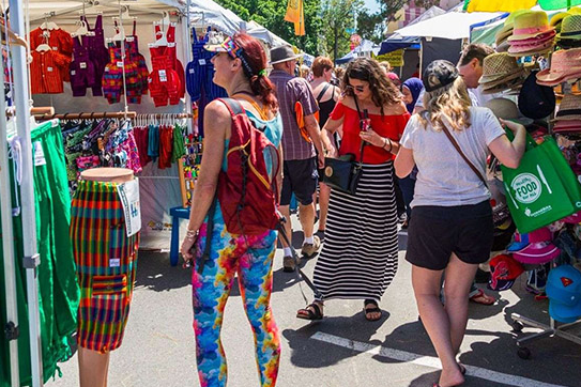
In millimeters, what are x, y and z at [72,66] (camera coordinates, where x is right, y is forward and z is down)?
(-2257, 6449, -1310)

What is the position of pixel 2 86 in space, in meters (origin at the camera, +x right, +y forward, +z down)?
(-1.20, 2.61, -0.45)

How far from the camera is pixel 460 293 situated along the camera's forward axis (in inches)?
138

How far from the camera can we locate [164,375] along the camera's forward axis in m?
3.80

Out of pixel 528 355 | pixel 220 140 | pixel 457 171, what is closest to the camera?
pixel 220 140

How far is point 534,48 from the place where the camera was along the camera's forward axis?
160 inches

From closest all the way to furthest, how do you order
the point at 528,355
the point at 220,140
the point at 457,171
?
the point at 220,140, the point at 457,171, the point at 528,355

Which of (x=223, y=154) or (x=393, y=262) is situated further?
(x=393, y=262)

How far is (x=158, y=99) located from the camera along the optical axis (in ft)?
20.5

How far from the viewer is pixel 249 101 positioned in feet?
9.43

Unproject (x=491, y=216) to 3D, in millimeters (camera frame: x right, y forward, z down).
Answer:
(1054, 3397, 117)

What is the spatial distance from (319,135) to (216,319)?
94.5 inches

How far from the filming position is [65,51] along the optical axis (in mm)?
6455

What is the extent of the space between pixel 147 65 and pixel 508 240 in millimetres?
3977

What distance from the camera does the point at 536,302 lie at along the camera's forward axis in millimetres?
4933

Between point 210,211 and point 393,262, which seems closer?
point 210,211

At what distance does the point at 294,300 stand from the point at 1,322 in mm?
2503

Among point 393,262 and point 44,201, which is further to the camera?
point 393,262

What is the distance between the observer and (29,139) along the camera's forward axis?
275 cm

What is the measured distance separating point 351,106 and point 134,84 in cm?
287

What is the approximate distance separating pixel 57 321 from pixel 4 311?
1.19ft

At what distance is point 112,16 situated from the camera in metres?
6.62

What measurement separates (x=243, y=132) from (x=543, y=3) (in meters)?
4.11
